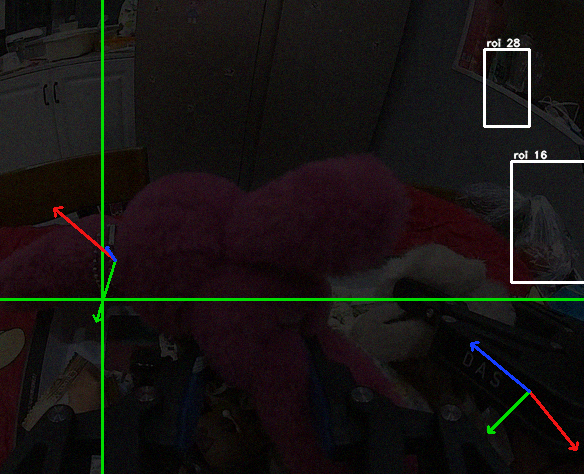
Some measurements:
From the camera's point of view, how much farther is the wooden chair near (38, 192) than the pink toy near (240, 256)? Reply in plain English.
Roughly 22.3 cm farther from the camera.
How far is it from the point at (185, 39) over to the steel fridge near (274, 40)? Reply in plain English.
The distance is about 27.8 cm.
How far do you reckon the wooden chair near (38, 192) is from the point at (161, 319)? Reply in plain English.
I get 38.8 cm.
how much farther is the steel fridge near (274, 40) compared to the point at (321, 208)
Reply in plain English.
It's 74.3 cm deeper.
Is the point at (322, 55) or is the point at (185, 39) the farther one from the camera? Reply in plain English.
The point at (322, 55), I'd say.
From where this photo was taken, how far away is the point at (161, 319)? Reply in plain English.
8.9 cm from the camera.
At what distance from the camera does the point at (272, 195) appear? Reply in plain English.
The depth is 8.2 cm.
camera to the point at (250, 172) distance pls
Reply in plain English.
Depth: 113.6 cm.
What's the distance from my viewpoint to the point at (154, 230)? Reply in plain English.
About 8.3 cm from the camera.
